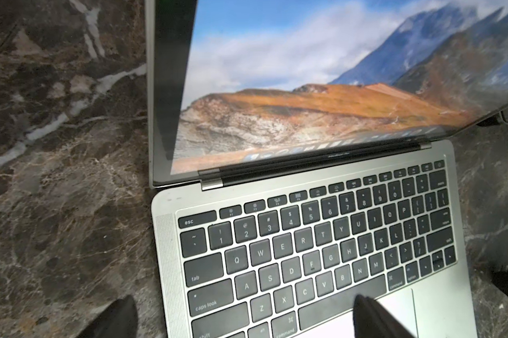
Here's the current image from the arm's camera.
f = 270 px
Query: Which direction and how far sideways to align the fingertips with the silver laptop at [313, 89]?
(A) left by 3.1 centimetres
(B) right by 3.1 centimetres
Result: B
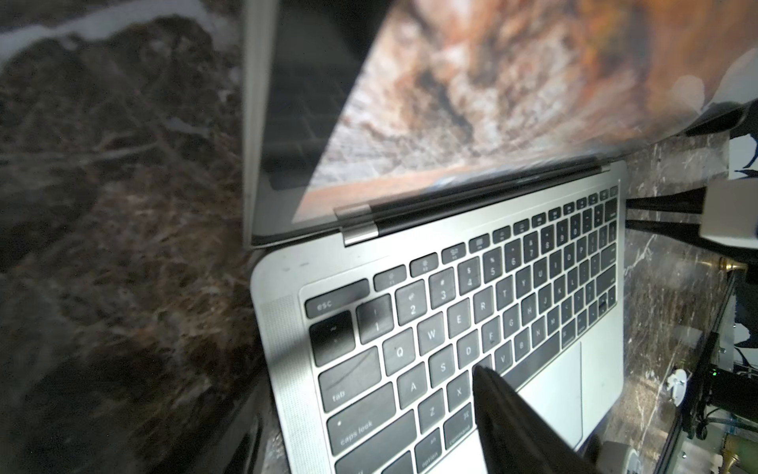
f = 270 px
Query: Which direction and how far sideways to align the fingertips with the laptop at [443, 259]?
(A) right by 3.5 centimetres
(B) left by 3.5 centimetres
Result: A
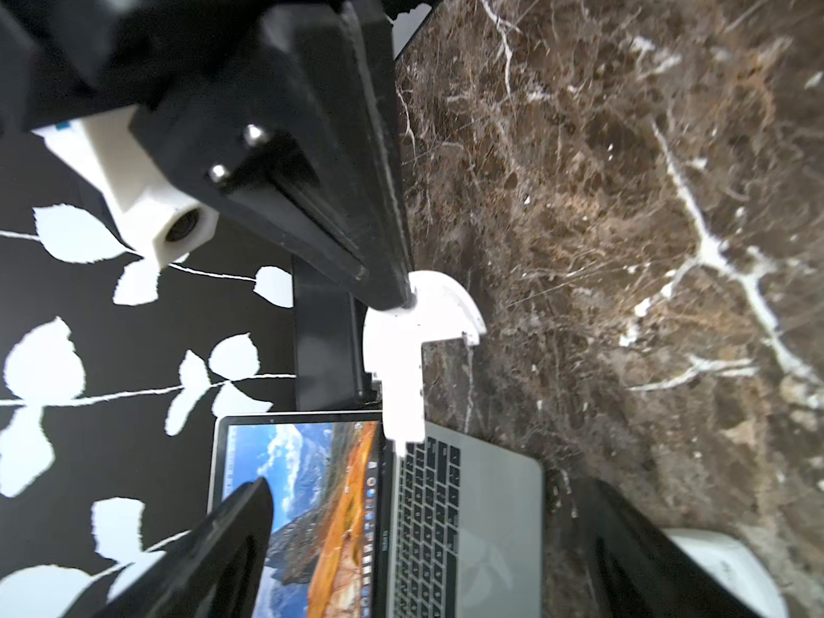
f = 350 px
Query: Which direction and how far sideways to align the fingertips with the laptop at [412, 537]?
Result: left by 1.2 centimetres
